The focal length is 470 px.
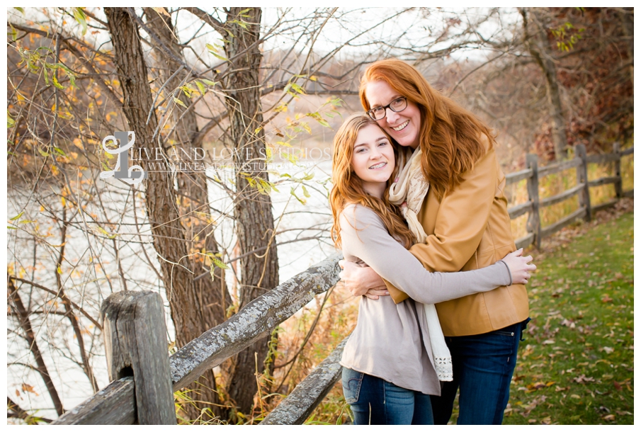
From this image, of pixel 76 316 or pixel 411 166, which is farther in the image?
pixel 76 316

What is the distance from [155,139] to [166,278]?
0.92m

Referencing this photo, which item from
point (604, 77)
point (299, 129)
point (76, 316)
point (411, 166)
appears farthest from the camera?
point (604, 77)

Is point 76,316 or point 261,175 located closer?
point 261,175

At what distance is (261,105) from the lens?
331cm

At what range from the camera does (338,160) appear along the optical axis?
198 cm

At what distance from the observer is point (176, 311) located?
3.21 m

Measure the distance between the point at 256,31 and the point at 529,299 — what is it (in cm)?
445

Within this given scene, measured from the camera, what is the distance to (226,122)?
4.48 metres

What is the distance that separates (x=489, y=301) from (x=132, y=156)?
2222 millimetres

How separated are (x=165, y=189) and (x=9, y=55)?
1.73m

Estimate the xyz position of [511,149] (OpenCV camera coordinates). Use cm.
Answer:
(540, -190, 1329)

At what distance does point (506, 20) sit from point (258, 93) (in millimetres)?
4892

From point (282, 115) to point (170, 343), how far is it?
1.81 m

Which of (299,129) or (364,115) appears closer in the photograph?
(364,115)

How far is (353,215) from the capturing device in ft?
6.01

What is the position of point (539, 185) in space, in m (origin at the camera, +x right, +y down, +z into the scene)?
(4.50, -0.63, 9.65)

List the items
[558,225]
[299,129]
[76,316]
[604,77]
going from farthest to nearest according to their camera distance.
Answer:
1. [604,77]
2. [558,225]
3. [76,316]
4. [299,129]

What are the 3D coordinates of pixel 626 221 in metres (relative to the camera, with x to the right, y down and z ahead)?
(5.52, 0.10, 8.46)

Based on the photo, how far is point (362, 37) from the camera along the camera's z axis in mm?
3703

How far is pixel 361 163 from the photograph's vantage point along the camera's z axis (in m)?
1.93

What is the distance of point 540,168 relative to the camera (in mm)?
8000

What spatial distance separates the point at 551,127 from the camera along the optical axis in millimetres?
11734
